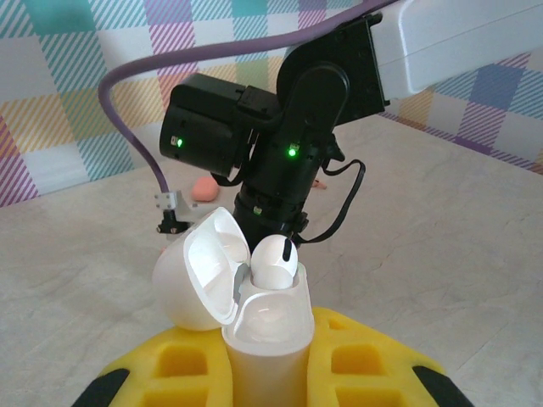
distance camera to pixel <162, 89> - 66 centimeters
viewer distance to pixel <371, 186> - 61 centimeters
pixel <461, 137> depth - 83 centimeters
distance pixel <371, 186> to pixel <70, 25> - 58 centimeters
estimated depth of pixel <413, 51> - 20 centimeters
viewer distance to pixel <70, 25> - 53 centimeters
